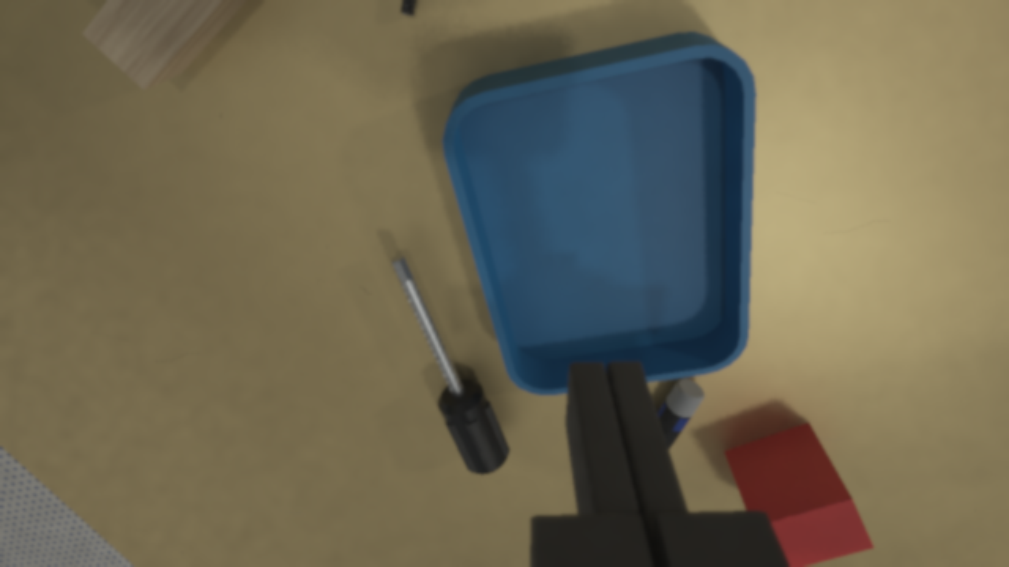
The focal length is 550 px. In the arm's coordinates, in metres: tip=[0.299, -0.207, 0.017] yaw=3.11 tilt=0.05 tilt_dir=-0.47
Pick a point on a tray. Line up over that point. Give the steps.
Tray: pixel (612, 207)
Going straight down, the gripper lands at: (569, 202)
Error right in the picture ≈ 0.018 m
Error up in the picture ≈ -0.002 m
Picture right, in the arm's axes = (cos(yaw), sin(yaw)) = (cos(3.11), sin(3.11)) = (-1.000, 0.032)
Picture up, in the arm's axes = (-sin(yaw), cos(yaw)) = (-0.032, -1.000)
Move = error right × picture right + error up × picture up = 0.018 × (-1.000, 0.032) + (-0.002) × (-0.032, -1.000) = (-0.018, 0.003) m
New position = tip + move = (0.299, -0.207) + (-0.018, 0.003) = (0.281, -0.204) m
Distance to move = √((-0.018)² + 0.003²) = 0.018 m
Already lined up (within 0.02 m)? 0.018 < 0.02, so yes
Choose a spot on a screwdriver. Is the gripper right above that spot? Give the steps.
Screwdriver: pixel (459, 396)
Going straight down, the gripper lands at: (569, 202)
Error right in the picture ≈ -0.047 m
Error up in the picture ≈ -0.096 m
Picture right, in the arm's axes = (cos(yaw), sin(yaw)) = (cos(3.11), sin(3.11)) = (-1.000, 0.032)
Picture up, in the arm's axes = (-sin(yaw), cos(yaw)) = (-0.032, -1.000)
Move = error right × picture right + error up × picture up = -0.047 × (-1.000, 0.032) + (-0.096) × (-0.032, -1.000) = (0.050, 0.094) m
New position = tip + move = (0.299, -0.207) + (0.050, 0.094) = (0.349, -0.113) m
Distance to move = √(0.050² + 0.094²) = 0.106 m
Lined up (within 0.02 m)? 0.106 ≥ 0.02, so no
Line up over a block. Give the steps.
Block: pixel (800, 495)
Going straight down, the gripper lands at: (569, 202)
Error right in the picture ≈ 0.115 m
Error up in the picture ≈ -0.136 m
Picture right, in the arm's axes = (cos(yaw), sin(yaw)) = (cos(3.11), sin(3.11)) = (-1.000, 0.032)
Picture up, in the arm's axes = (-sin(yaw), cos(yaw)) = (-0.032, -1.000)
Move = error right × picture right + error up × picture up = 0.115 × (-1.000, 0.032) + (-0.136) × (-0.032, -1.000) = (-0.111, 0.140) m
New position = tip + move = (0.299, -0.207) + (-0.111, 0.140) = (0.188, -0.067) m
Distance to move = √((-0.111)² + 0.140²) = 0.179 m
Already lined up (within 0.02 m)? 0.179 ≥ 0.02, so no
